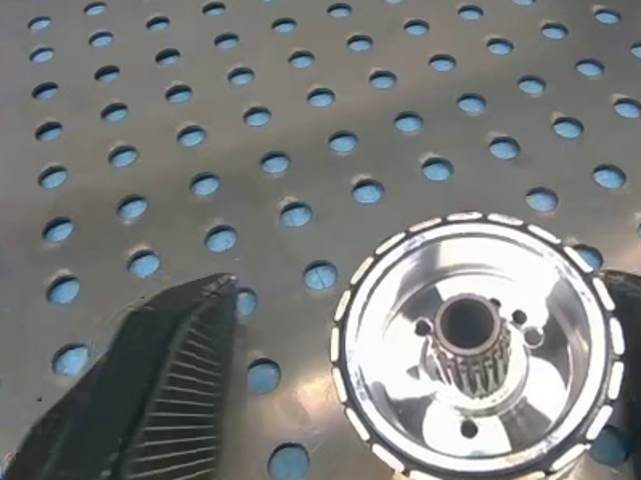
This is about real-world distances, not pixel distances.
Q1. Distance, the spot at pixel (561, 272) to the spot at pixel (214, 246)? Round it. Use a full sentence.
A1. Measured in 3D, the distance from the spot at pixel (561, 272) to the spot at pixel (214, 246) is 7 centimeters.

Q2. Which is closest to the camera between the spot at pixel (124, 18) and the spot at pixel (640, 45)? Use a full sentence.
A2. For the spot at pixel (124, 18) versus the spot at pixel (640, 45), closer to the camera is the spot at pixel (640, 45).

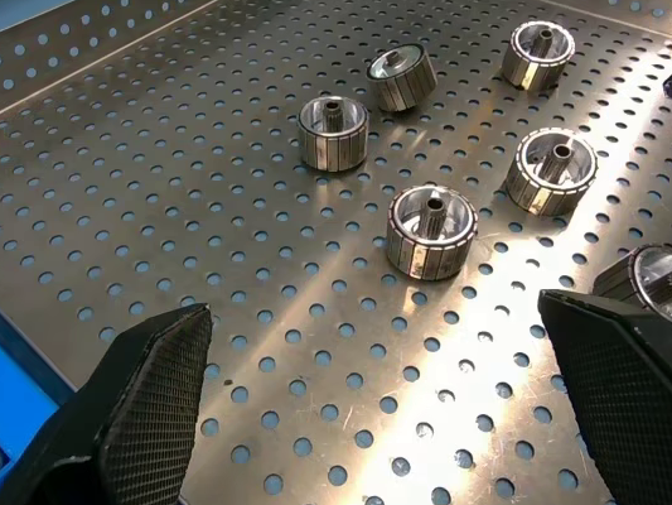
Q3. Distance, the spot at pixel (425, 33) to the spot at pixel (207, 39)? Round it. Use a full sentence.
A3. Measured in 3D, the distance from the spot at pixel (425, 33) to the spot at pixel (207, 39) is 15 centimeters.

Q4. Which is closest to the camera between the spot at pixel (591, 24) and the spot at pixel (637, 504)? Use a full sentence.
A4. For the spot at pixel (591, 24) versus the spot at pixel (637, 504), closer to the camera is the spot at pixel (637, 504).

